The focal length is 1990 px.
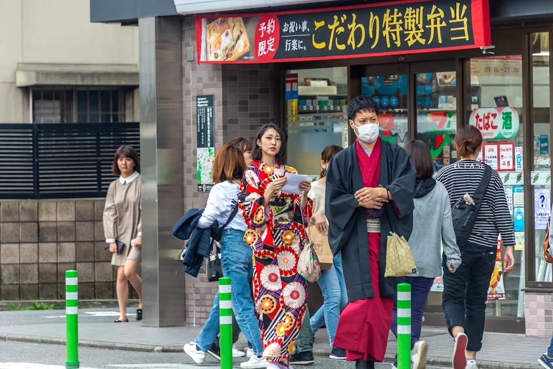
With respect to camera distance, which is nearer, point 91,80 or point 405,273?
point 405,273

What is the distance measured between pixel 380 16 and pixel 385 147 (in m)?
6.79

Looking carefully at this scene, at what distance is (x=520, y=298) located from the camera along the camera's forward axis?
20.6 meters

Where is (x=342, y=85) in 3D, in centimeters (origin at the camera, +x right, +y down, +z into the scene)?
(77, -115, 2309)

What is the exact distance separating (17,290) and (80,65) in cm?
600

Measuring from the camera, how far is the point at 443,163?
71.9 feet

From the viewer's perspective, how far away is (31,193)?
2950 centimetres

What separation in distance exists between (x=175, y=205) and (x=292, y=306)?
7.67 m

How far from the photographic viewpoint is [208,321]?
1778 cm

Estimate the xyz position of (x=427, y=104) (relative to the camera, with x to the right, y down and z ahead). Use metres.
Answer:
(1.67, -0.89, 21.97)

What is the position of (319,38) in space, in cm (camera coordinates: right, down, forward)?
(47, -159, 2162)

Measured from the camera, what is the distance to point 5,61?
33.2m

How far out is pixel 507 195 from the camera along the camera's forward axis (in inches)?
816

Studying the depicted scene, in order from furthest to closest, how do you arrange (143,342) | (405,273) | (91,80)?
(91,80) → (143,342) → (405,273)

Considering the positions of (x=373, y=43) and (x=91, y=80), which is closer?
(x=373, y=43)

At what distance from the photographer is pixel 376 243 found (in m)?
13.9

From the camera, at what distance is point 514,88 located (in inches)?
815

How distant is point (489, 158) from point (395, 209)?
7.31m

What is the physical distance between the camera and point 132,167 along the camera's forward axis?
82.6 ft

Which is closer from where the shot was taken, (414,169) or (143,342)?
(414,169)

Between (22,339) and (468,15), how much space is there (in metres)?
6.34

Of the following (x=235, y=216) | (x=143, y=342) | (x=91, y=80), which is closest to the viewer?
(x=235, y=216)

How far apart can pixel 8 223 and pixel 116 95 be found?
20.8ft
